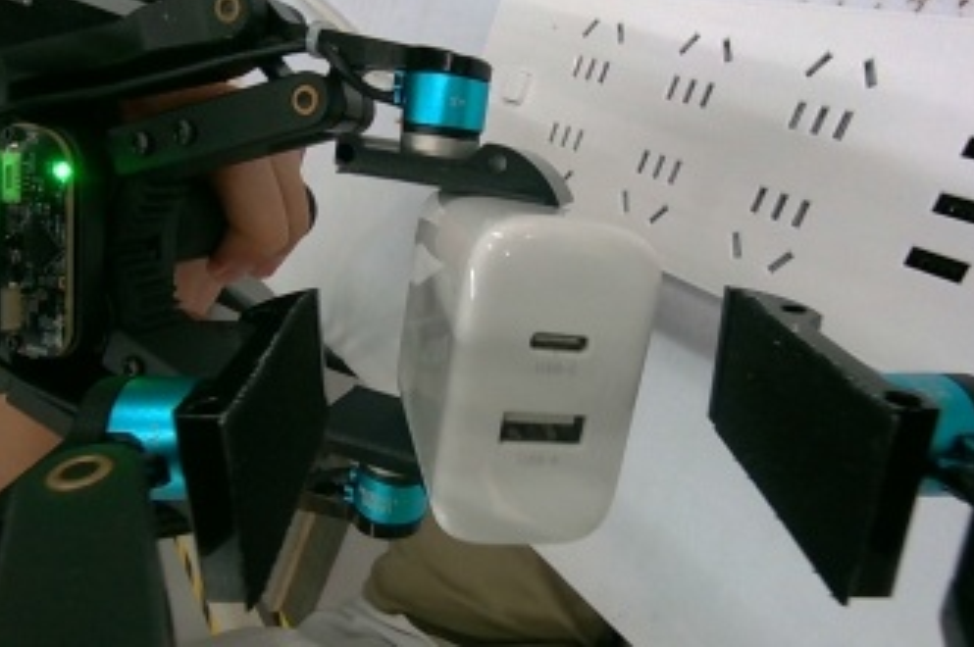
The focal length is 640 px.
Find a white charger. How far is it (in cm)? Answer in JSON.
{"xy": [534, 283], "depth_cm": 8.2}
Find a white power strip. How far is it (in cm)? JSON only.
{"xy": [828, 148], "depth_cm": 17.1}
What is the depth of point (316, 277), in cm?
41.1
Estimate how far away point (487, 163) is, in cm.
11.1
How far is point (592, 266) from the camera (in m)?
0.08
